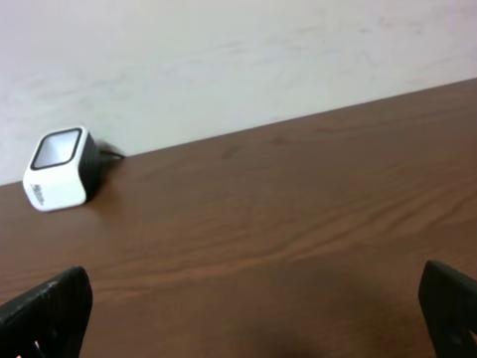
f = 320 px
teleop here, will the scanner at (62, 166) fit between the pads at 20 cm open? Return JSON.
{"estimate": true}
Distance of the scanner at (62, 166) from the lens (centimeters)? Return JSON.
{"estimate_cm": 45.8}
